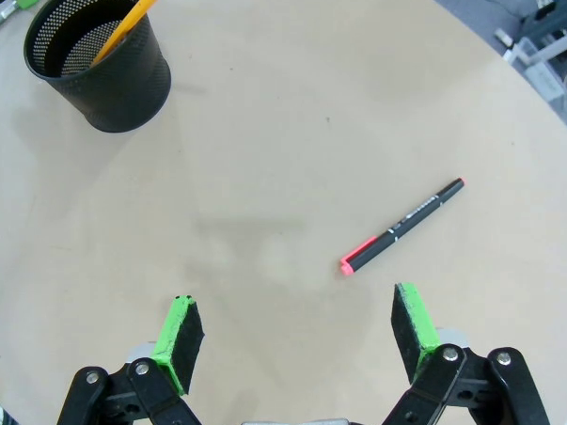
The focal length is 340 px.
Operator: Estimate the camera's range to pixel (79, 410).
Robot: 2.7 in
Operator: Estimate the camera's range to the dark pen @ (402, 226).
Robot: 9.7 in
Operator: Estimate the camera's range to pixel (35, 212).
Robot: 9.0 in
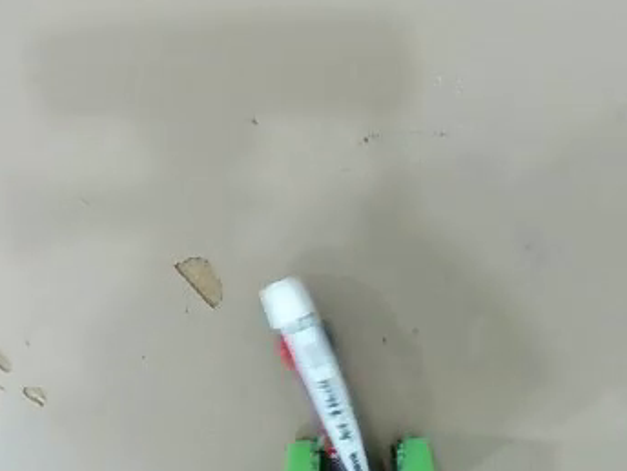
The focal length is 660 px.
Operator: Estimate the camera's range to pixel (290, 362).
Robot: 5.7 in
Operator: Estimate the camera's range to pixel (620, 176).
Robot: 5.3 in
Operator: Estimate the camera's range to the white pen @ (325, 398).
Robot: 5.5 in
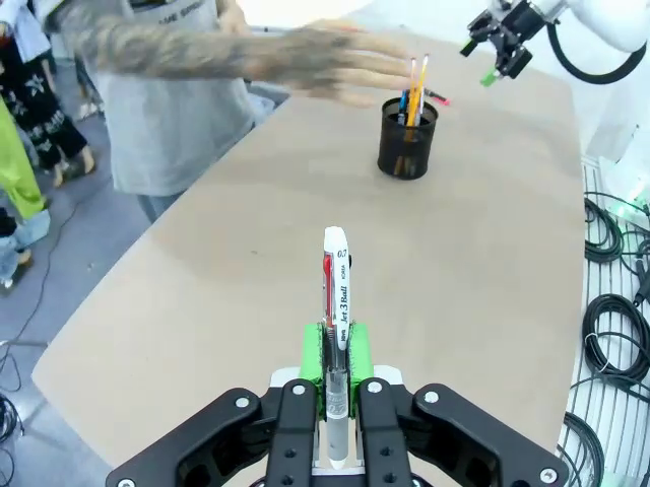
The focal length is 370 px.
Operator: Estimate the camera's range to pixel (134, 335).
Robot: 15.6 in
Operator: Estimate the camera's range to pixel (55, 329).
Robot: 47.9 in
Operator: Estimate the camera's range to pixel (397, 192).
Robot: 20.5 in
